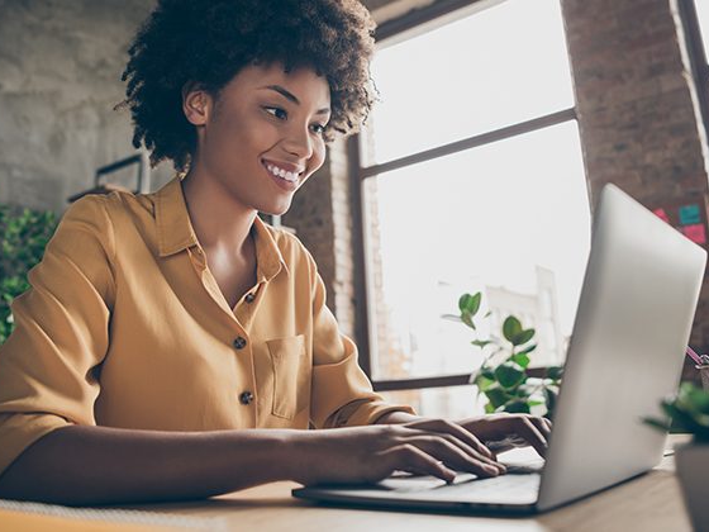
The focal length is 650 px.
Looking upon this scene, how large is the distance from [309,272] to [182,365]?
46 centimetres

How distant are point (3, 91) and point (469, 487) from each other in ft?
14.3

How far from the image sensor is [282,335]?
1305 mm

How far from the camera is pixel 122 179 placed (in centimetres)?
447

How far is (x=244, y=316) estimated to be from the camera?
48.6 inches

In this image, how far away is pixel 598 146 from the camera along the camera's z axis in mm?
3137

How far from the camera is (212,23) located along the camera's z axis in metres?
1.45

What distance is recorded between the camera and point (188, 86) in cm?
146

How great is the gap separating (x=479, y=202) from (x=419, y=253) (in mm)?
501

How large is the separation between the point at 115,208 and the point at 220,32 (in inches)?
19.6

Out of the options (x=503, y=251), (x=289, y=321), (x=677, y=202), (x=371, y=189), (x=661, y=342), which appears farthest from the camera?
(x=371, y=189)

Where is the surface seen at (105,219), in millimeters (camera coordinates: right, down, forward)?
(-426, -79, 1118)

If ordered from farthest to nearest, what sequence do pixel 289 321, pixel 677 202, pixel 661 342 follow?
1. pixel 677 202
2. pixel 289 321
3. pixel 661 342

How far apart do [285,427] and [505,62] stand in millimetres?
3119

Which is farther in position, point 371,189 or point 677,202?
point 371,189

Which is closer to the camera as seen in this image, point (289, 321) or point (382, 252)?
point (289, 321)

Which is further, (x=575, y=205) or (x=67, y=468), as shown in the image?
(x=575, y=205)

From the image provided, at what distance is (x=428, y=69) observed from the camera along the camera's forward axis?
4.17m

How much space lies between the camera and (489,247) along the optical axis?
146 inches

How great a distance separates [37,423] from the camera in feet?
2.59

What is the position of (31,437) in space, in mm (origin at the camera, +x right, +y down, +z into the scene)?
(-381, 202, 772)

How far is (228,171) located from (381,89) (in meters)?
3.27

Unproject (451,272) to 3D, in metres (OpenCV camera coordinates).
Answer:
(0.58, 0.04, 3.85)
